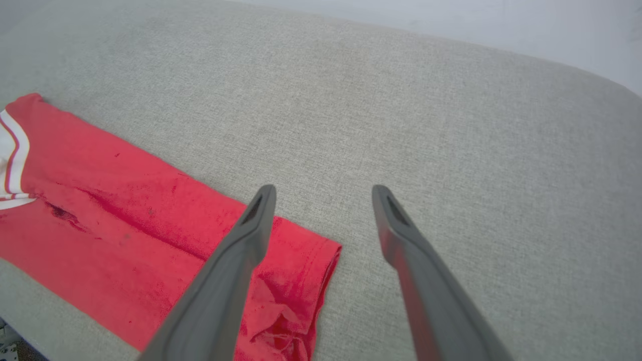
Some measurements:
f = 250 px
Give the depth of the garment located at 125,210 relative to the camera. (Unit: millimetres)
That's 220 mm.
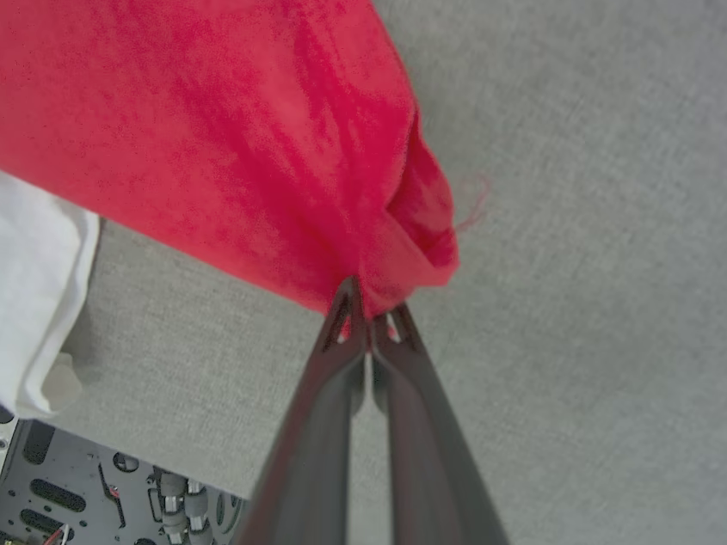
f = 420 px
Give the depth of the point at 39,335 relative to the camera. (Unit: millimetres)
That's 139 mm.
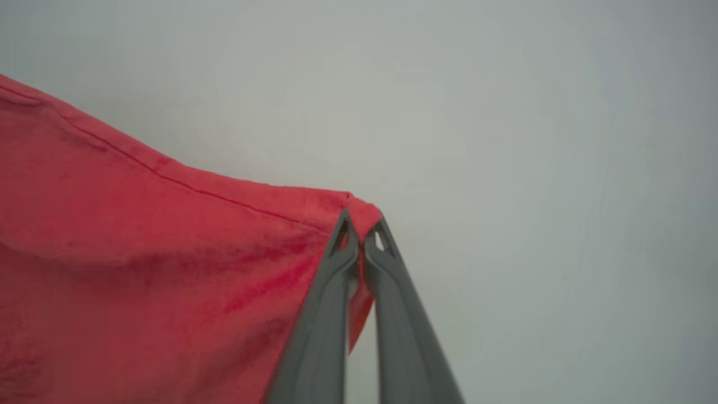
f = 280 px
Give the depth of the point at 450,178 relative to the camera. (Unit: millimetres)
That's 249 mm.
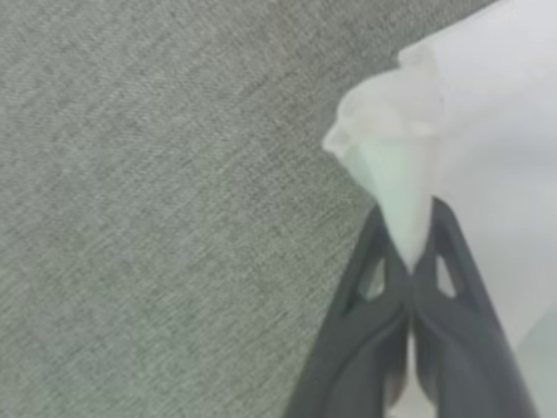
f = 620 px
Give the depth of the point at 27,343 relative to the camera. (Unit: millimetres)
That's 168 mm.
